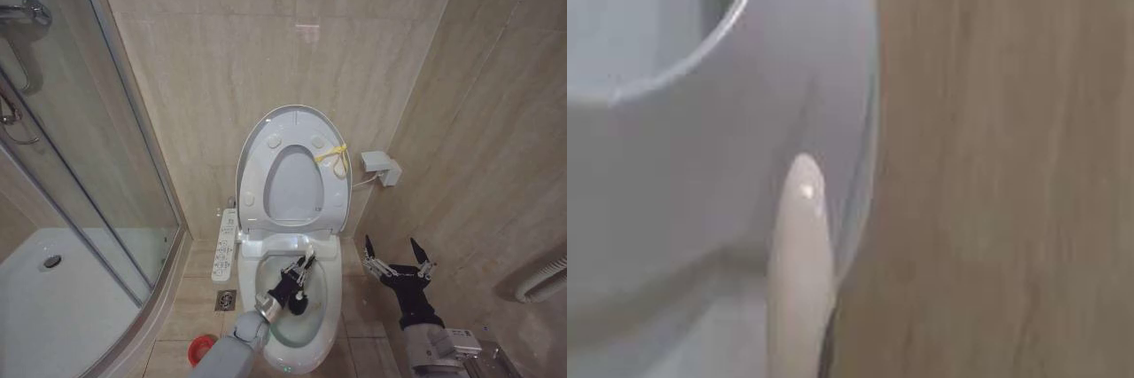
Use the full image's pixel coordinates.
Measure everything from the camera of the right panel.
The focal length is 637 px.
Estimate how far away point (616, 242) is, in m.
0.273
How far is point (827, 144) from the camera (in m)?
0.343
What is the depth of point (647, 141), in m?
0.273
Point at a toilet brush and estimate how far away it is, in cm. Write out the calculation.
Pixel: (799, 320)
Edges: (765, 330), (826, 332)
Span in the image = √((826 − 765)² + (332 − 330)²) = 61 px
Real span ≈ 1.9 cm
Distance from the camera = focal length × real span / span in the image = 637 × 1.9 / 61 = 19.8 cm
